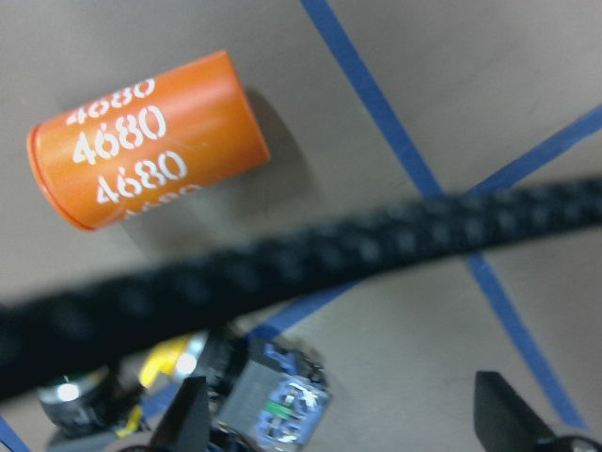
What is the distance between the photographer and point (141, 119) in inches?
6.06

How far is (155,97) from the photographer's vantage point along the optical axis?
6.12 inches

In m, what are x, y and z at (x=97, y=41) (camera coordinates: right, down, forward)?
(-0.091, -0.082, 0.193)

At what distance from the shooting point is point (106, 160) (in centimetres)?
15.5

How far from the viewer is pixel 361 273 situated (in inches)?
8.35

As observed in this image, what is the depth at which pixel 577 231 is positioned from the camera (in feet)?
0.702

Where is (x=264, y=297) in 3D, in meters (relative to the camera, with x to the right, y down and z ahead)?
(-0.019, 0.034, 0.212)

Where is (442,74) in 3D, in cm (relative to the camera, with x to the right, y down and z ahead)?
(6.4, -7.0, 20.1)

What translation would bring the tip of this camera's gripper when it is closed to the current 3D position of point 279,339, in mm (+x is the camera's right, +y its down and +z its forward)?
(-24, -2, 55)

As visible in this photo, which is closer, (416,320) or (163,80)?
(163,80)

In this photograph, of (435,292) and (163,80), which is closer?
(163,80)

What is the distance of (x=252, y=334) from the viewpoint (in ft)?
0.700

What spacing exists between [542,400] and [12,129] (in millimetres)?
290

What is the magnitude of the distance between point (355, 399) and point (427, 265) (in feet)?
0.254

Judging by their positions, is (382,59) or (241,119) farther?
(382,59)

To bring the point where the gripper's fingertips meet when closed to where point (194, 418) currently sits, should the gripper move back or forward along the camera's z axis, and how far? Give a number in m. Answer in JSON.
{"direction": "back", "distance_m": 0.032}

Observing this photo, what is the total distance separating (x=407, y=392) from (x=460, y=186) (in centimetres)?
10.6

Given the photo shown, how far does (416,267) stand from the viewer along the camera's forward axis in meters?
0.213

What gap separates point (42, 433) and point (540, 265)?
0.857ft

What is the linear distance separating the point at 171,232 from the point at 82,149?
0.061 m

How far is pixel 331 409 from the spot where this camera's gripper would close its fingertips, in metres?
0.070

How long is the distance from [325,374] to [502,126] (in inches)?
5.79

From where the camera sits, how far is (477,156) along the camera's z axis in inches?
8.14

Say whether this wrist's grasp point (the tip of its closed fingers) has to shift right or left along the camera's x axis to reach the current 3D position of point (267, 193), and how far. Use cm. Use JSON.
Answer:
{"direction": "left", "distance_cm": 2.9}

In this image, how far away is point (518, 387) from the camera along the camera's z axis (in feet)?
0.735
